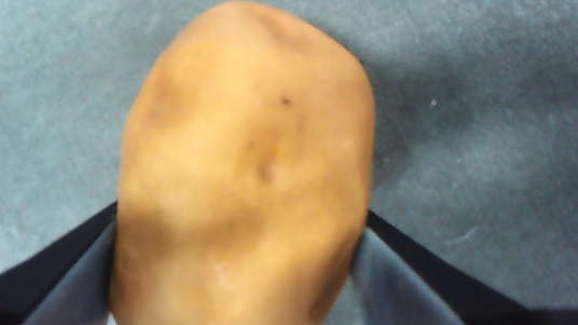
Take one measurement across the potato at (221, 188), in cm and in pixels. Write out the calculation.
Real span ≈ 5.5 cm
Edge pixels: (119, 181), (369, 200)
Span in the image = sqrt((369 - 119)^2 + (200 - 181)^2) = 251 px
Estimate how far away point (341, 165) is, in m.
0.101
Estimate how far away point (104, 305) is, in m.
0.111
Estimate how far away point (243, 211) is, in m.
0.092
